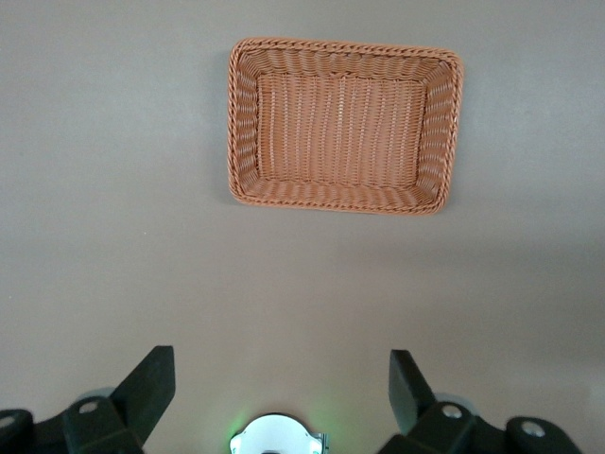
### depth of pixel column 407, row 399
12.4 centimeters

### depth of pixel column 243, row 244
66.1 centimeters

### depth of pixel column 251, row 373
72.0 centimeters

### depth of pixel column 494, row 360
70.5 centimeters

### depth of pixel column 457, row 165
62.1 centimeters

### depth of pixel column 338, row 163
62.1 centimeters

